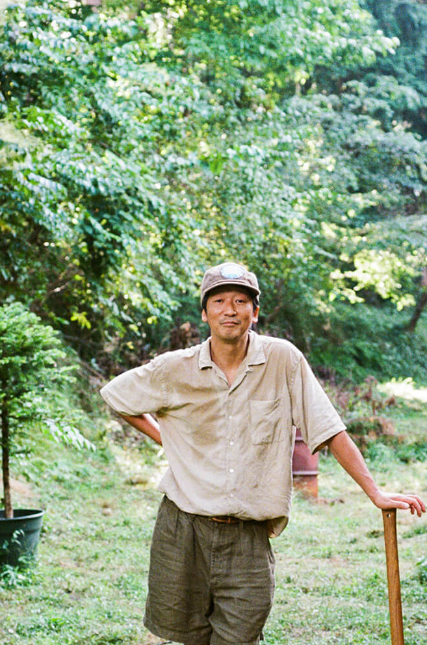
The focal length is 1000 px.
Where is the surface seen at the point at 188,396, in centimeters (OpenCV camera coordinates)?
(-10, 30, 400)

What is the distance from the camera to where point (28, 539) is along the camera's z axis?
771cm

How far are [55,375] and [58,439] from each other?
585mm

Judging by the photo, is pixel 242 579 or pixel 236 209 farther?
pixel 236 209

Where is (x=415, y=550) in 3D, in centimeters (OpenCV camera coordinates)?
(179, 201, 865)

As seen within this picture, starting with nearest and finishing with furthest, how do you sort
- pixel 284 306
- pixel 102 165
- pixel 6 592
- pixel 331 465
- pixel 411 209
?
pixel 6 592, pixel 102 165, pixel 331 465, pixel 284 306, pixel 411 209

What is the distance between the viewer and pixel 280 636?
6.24 metres

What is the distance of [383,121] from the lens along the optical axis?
25.2 metres

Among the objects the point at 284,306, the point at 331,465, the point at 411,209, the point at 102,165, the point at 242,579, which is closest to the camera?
the point at 242,579

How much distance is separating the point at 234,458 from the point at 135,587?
389 centimetres

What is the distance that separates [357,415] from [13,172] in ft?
29.0

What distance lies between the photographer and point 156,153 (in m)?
13.4

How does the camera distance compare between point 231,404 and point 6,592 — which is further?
point 6,592

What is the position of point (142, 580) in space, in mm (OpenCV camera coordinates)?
(-554, 2004, 7683)

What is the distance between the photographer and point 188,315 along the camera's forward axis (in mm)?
18675

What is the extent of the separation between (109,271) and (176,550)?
8.98 m

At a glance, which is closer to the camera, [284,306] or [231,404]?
[231,404]

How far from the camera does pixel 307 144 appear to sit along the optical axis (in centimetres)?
1928

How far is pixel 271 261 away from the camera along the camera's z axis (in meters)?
17.9

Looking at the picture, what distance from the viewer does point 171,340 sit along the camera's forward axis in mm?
16735

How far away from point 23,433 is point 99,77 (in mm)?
4280

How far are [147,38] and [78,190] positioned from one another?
12.9ft

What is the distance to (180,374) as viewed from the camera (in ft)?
13.2
